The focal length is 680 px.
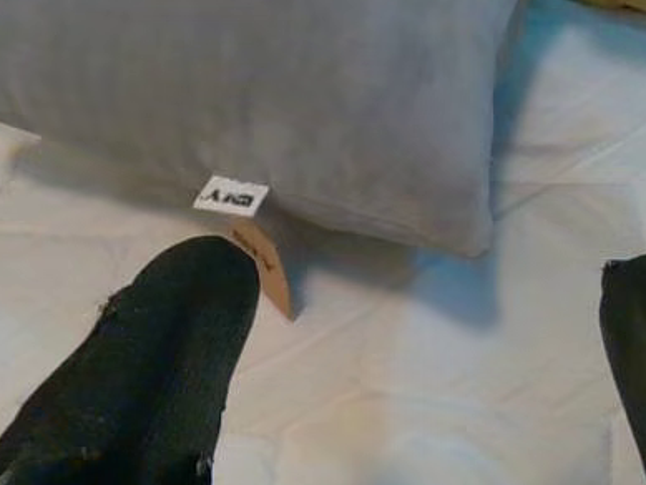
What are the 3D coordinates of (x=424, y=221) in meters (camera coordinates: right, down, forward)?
(0.033, -0.007, 0.217)

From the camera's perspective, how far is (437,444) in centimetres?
23.5

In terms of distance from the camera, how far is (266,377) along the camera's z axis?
0.258 m

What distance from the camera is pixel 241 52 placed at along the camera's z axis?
0.728 ft

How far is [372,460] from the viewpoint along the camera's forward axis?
0.771 ft

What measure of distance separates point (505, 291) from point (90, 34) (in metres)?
0.186

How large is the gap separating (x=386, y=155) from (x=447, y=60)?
0.040m

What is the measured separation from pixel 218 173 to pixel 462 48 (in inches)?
3.79

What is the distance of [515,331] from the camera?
10.00 inches

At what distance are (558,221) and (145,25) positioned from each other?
0.180 metres

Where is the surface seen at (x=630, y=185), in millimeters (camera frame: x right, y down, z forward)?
(134, -25, 283)

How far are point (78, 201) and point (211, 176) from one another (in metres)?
0.111

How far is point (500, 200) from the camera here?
0.289 m

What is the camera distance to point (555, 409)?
23.8cm

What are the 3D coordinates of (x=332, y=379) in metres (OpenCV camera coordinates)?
(0.004, 0.051, 0.254)

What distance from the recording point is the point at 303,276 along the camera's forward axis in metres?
0.282

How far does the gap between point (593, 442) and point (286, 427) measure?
0.109 metres

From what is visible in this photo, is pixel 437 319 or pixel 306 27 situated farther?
pixel 437 319

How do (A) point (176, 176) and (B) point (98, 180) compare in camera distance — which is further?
(B) point (98, 180)

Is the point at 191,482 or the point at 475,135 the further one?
the point at 475,135

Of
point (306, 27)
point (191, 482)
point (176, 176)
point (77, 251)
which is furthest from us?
point (77, 251)

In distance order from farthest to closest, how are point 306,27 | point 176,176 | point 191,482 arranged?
1. point 176,176
2. point 306,27
3. point 191,482

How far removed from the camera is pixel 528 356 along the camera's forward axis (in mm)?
248
